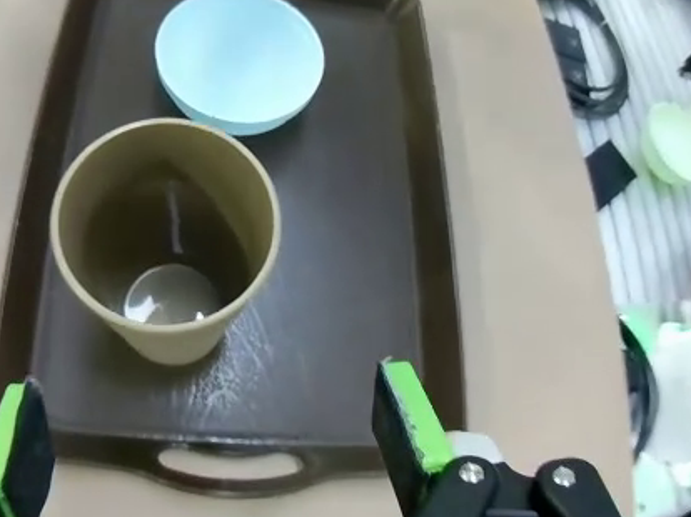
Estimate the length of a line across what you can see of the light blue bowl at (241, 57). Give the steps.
Actual size ≈ 11.2 cm
Edges: (160, 28), (314, 90)
Size in pixels = sqrt((314 - 160)^2 + (90 - 28)^2) = 166 px
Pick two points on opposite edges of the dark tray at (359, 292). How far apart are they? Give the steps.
Actual size ≈ 28.4 cm
Edges: (17, 217), (446, 217)
Size in pixels = 446 - 17 = 429 px
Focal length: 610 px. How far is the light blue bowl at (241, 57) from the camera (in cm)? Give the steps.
Distance = focal length * actual size / size in pixels = 610 * 11.2 / 166 = 41.2 cm
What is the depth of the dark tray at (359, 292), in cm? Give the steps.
Distance = focal length * actual size / size in pixels = 610 * 28.4 / 429 = 40.4 cm
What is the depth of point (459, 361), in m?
0.356
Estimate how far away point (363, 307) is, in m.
0.390
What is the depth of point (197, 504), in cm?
32.6
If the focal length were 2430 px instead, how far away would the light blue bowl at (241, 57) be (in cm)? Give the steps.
Distance = focal length * actual size / size in pixels = 2430 * 11.2 / 166 = 164.0 cm
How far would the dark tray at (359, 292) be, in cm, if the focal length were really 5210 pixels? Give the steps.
Distance = focal length * actual size / size in pixels = 5210 * 28.4 / 429 = 344.9 cm
